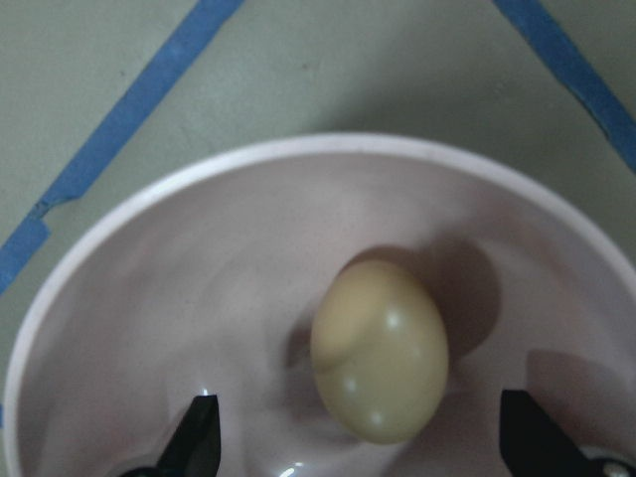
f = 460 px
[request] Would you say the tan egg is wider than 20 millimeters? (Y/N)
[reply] Y
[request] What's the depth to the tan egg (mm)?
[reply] 134 millimeters
